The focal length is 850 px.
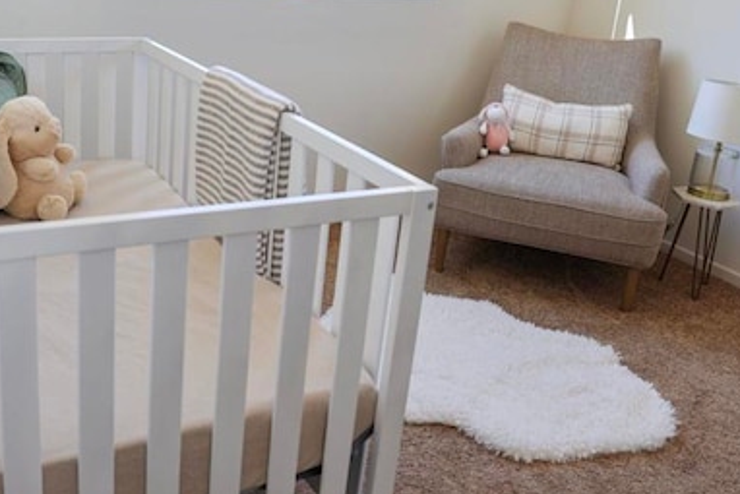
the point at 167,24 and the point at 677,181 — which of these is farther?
the point at 677,181

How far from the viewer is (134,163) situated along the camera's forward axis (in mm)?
2401

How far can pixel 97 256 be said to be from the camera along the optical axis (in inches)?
42.2

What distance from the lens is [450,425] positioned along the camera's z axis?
2.27 m

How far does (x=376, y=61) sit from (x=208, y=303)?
6.52 ft

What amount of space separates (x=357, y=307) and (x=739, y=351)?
1.93m

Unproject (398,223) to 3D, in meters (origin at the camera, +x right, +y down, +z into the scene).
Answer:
(0.04, -0.04, 1.37)

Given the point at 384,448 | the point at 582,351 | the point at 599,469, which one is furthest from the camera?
the point at 582,351

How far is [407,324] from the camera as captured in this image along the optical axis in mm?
1416

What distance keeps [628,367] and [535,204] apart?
62cm

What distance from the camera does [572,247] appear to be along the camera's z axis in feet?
9.81

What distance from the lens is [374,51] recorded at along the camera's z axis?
134 inches

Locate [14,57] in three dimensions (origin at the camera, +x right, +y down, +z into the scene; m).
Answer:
(-1.01, -0.54, 2.31)

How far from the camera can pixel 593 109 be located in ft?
11.1

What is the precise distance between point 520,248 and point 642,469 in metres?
1.42

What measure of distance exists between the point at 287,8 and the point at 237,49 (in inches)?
9.9

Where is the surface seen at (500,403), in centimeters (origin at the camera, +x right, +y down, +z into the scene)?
(34, 42, 238)

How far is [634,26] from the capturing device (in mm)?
3621

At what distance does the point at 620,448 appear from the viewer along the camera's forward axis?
2268mm

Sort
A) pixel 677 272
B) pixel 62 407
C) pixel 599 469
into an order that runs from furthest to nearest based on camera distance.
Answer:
pixel 677 272 → pixel 599 469 → pixel 62 407

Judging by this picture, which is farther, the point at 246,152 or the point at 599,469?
the point at 599,469

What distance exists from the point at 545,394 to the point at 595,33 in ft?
6.39

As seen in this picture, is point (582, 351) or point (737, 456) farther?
point (582, 351)
